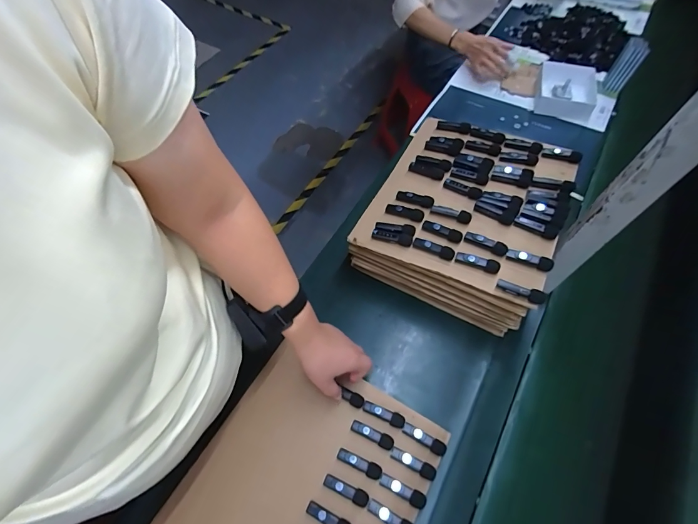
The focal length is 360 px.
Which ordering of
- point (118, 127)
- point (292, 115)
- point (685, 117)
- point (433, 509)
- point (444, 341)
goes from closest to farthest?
point (118, 127)
point (685, 117)
point (433, 509)
point (444, 341)
point (292, 115)

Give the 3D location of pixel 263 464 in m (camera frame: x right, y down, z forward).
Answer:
(-0.122, 0.289, 0.522)

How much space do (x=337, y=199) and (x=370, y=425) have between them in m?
1.280

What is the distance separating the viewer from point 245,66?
212.6cm

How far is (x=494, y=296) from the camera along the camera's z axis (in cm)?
53.4

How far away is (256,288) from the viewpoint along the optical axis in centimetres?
43.4

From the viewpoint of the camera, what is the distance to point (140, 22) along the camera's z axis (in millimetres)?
216

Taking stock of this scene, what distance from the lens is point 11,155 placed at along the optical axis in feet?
0.535

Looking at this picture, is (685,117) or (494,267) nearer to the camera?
(685,117)

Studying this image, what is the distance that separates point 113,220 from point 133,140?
0.059 m

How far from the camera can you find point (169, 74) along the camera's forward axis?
0.244 metres

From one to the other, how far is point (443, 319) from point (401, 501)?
287 millimetres

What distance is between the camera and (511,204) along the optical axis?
0.588 metres

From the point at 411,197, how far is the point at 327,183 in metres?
1.200

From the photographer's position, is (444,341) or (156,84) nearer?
(156,84)

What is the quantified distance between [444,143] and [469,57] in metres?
0.465

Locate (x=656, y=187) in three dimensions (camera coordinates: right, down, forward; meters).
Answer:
(0.344, -0.083, 0.409)

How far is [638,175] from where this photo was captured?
1.348 feet

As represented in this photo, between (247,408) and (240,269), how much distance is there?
0.828ft

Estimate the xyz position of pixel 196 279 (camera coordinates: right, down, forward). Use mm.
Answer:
(-170, 19, 409)

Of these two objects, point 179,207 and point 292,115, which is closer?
point 179,207

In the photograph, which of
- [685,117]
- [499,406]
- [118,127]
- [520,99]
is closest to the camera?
[118,127]

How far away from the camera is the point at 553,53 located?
1.001 metres
